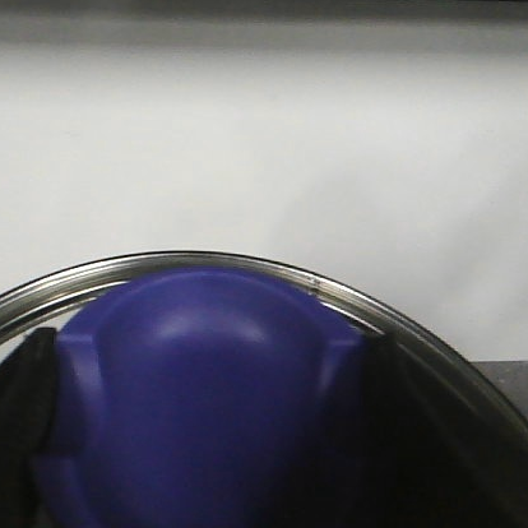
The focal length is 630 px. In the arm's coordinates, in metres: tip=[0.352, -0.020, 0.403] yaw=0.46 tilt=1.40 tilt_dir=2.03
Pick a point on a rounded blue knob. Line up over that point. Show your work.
Rounded blue knob: pixel (207, 406)
Going straight down, the gripper lands at: (211, 375)
Offset right in the picture ~ -0.001 m
Offset up in the picture ~ -0.005 m
Picture right, in the arm's axes = (cos(yaw), sin(yaw)) = (cos(0.46), sin(0.46)) = (0.896, 0.444)
Picture up, in the arm's axes = (-sin(yaw), cos(yaw)) = (-0.444, 0.896)
Move = offset right * picture right + offset up * picture up = -0.001 * (0.896, 0.444) + (-0.005) * (-0.444, 0.896) = (0.001, -0.005) m
Target = tip + move = (0.352, -0.020) + (0.001, -0.005) = (0.353, -0.025) m
Distance to move = sqrt(0.001**2 + (-0.005)**2) = 0.005 m
Already lined up (within 0.02 m)? 0.005 < 0.02, so yes
